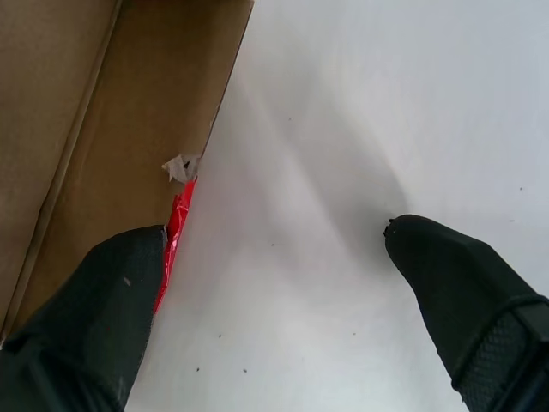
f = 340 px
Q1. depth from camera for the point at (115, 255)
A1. roughly 7.1 centimeters

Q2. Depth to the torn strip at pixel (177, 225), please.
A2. roughly 10.4 centimeters

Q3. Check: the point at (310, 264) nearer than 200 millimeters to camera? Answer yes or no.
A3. yes

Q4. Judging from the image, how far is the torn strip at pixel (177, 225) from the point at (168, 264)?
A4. roughly 1.3 centimeters

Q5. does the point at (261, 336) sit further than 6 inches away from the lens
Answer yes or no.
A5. no

